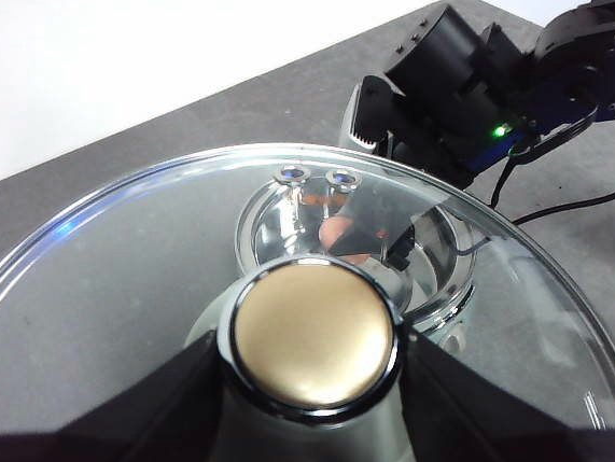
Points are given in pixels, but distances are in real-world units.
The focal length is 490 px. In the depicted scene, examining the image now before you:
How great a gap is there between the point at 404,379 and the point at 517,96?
0.271m

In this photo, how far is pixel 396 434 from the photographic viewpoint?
120mm

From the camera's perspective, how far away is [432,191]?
0.683ft

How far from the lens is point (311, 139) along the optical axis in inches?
31.00

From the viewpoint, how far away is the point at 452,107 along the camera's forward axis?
328mm

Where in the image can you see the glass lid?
[121,284]

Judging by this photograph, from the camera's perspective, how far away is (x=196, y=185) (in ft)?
0.655

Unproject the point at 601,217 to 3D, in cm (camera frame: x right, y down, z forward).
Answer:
(39.7, -1.9, 66.2)

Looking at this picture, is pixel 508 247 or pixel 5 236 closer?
pixel 508 247

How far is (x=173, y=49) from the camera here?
2.689 ft

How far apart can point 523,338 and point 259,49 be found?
85.2cm

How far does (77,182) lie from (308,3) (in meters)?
0.534

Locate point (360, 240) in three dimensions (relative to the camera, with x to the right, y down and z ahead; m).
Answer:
(0.023, 0.004, 0.217)

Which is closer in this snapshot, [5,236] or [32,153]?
[5,236]

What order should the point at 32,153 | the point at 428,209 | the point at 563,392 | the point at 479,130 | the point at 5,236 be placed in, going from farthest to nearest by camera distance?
1. the point at 32,153
2. the point at 5,236
3. the point at 479,130
4. the point at 428,209
5. the point at 563,392

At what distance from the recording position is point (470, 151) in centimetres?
34.5

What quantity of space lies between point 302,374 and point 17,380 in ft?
0.455

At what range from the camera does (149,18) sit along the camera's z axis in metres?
0.766
